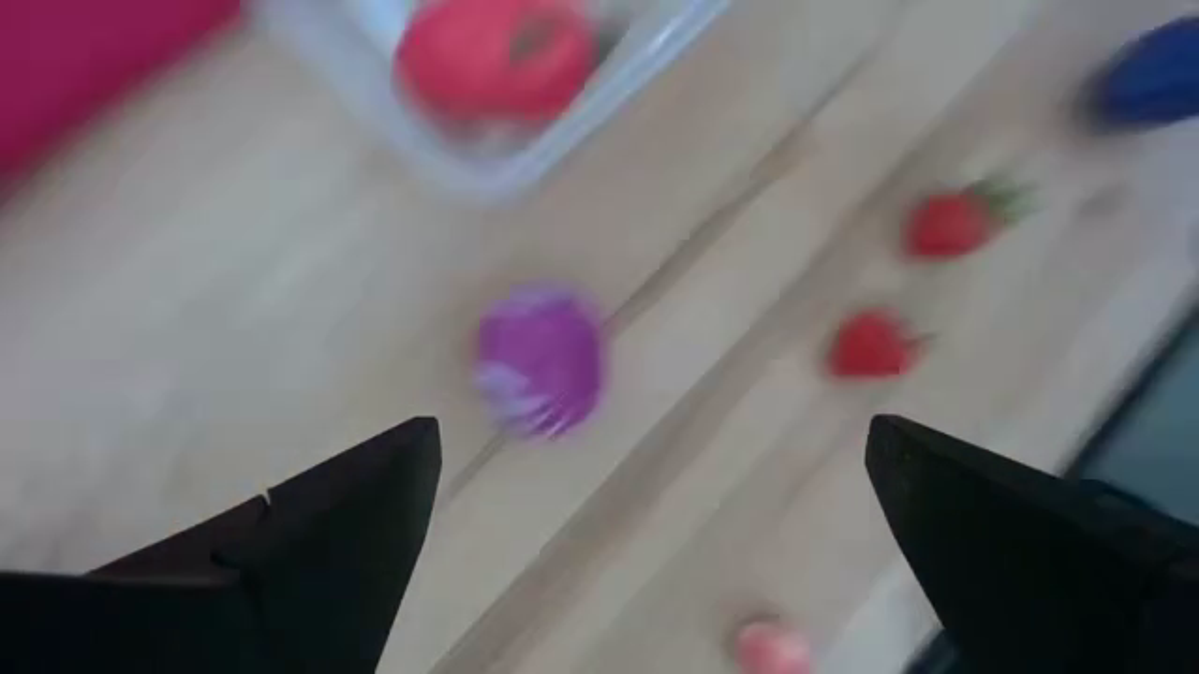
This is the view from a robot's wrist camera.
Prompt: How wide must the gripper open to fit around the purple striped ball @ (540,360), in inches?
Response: 1.7

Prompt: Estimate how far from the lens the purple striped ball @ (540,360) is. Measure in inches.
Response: 7.8

